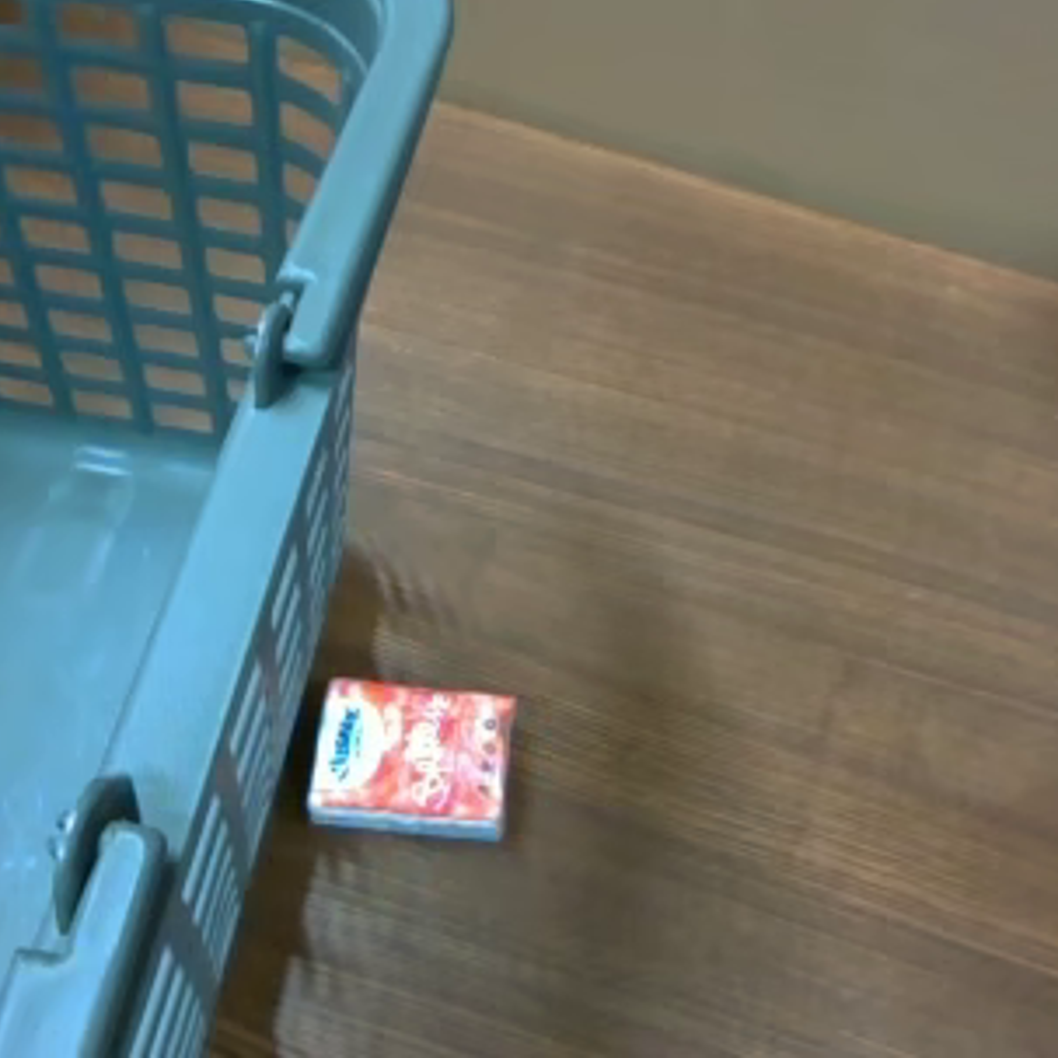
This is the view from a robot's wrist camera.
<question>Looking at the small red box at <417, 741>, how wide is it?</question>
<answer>Approximately 7.0 cm.</answer>
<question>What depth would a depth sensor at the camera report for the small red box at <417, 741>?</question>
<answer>It's roughly 43.0 cm from the lens.</answer>
